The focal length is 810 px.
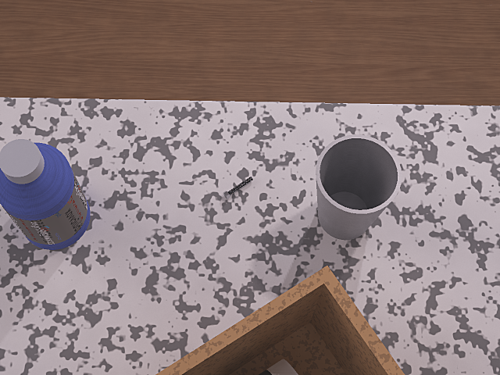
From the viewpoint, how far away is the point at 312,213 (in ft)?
2.291

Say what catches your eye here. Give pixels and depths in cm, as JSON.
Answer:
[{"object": "bolt", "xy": [237, 187], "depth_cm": 70.2}, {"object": "bottle", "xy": [42, 194], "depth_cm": 59.9}]

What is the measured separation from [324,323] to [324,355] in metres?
0.046

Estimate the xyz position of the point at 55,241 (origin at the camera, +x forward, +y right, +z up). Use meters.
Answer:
(0.665, -0.160, -0.045)

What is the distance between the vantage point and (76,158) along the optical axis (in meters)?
0.715

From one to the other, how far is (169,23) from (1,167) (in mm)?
1248

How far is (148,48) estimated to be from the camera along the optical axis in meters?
1.753

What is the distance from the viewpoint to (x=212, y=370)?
0.583 m

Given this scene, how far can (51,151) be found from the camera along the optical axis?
616 mm

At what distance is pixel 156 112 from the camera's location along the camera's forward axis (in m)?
0.734

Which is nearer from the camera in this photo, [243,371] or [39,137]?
[243,371]

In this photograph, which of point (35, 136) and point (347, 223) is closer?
point (347, 223)

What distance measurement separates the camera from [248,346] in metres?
0.585

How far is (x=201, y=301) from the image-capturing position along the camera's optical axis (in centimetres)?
66.8

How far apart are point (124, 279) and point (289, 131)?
7.71 inches

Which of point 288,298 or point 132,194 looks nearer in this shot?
point 288,298

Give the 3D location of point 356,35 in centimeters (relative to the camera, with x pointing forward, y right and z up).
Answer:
(177.2, 23.3, 33.2)

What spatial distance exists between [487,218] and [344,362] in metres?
0.186
